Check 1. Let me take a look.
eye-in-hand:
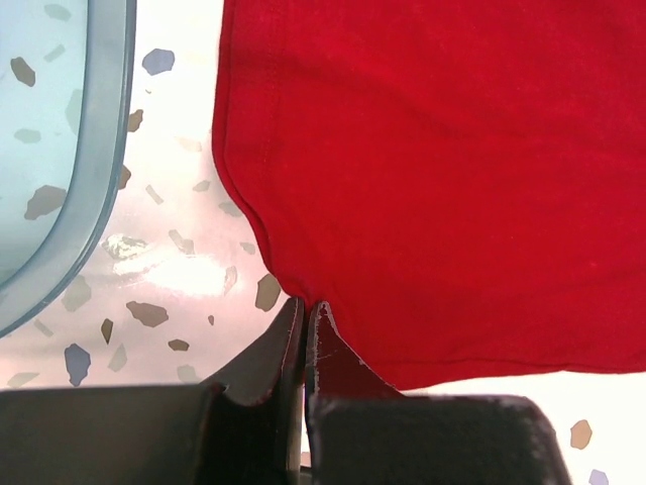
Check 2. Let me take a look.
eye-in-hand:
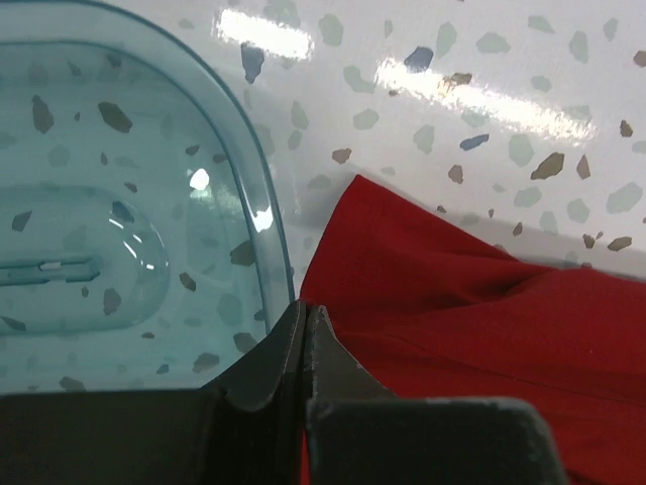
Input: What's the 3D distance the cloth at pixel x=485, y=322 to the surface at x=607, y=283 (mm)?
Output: 79mm
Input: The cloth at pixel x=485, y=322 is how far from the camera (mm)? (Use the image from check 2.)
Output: 219mm
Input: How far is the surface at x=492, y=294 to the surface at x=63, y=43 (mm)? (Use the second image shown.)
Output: 277mm
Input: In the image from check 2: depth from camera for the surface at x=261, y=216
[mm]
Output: 237mm
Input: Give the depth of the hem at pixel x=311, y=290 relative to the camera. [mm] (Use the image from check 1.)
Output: 200mm
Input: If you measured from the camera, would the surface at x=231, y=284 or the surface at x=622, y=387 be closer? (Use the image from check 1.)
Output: The surface at x=231, y=284
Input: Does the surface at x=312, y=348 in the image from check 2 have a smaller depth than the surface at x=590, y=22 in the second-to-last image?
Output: Yes
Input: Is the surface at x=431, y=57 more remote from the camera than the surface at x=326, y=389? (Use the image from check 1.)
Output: Yes
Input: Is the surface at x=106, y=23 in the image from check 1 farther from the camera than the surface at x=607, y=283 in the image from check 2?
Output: No
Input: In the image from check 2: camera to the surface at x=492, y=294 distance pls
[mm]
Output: 233mm
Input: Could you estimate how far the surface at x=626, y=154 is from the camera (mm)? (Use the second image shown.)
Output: 218mm
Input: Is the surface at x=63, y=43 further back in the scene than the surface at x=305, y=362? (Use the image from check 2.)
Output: Yes
